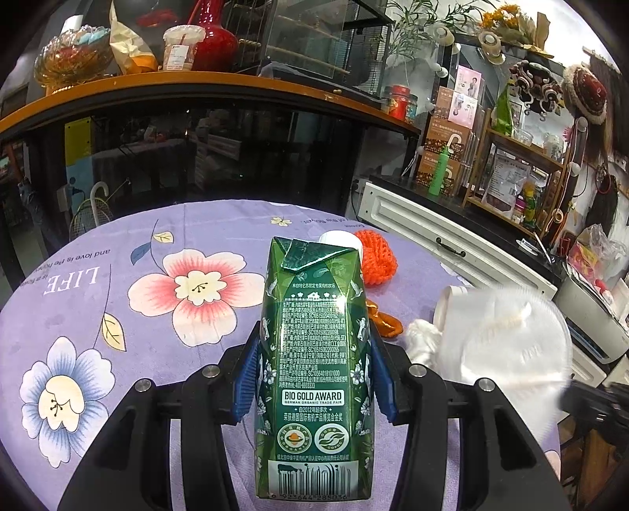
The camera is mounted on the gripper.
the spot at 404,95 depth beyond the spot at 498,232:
0.18m
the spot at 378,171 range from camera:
1.28m
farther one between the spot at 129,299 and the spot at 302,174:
the spot at 302,174
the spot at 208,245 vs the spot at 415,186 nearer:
the spot at 208,245
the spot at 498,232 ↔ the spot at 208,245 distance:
0.79m
